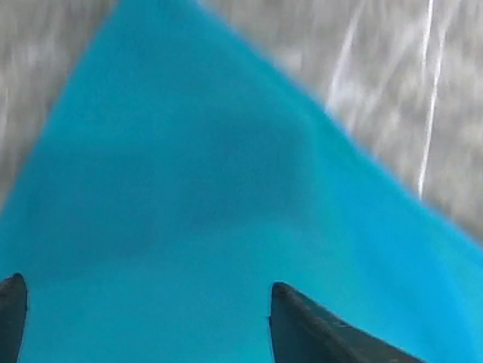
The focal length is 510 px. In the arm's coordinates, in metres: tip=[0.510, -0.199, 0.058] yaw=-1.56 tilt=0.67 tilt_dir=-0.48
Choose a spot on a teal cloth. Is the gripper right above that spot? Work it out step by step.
Teal cloth: at (187, 182)
Where the gripper would land: (112, 247)
Gap right in the picture ~ 0.028 m
Gap up in the picture ~ 0.024 m
Picture right, in the arm's axes = (cos(yaw), sin(yaw)) = (cos(-1.56), sin(-1.56)) = (0.011, -1.000)
Picture up, in the arm's axes = (-sin(yaw), cos(yaw)) = (1.000, 0.011)
Move = gap right * picture right + gap up * picture up = 0.028 * (0.011, -1.000) + 0.024 * (1.000, 0.011) = (0.024, -0.028) m
Goal = tip + move = (0.510, -0.199) + (0.024, -0.028) = (0.534, -0.227) m
Length of the move = sqrt(0.024**2 + (-0.028)**2) = 0.037 m
Lined up (within 0.02 m)? 0.037 >= 0.02, so no
